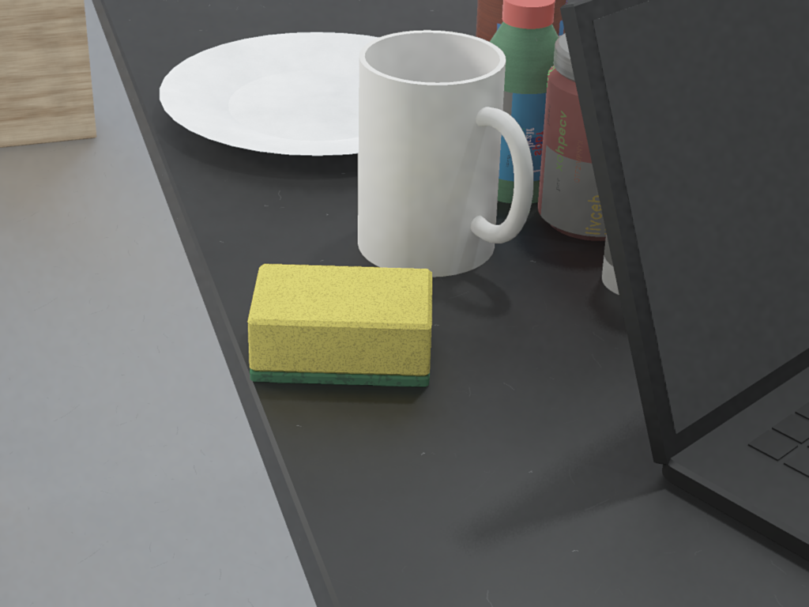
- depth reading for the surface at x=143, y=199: 2959 mm.
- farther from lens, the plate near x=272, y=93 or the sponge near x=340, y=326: The plate.
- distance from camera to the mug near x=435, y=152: 784 mm.
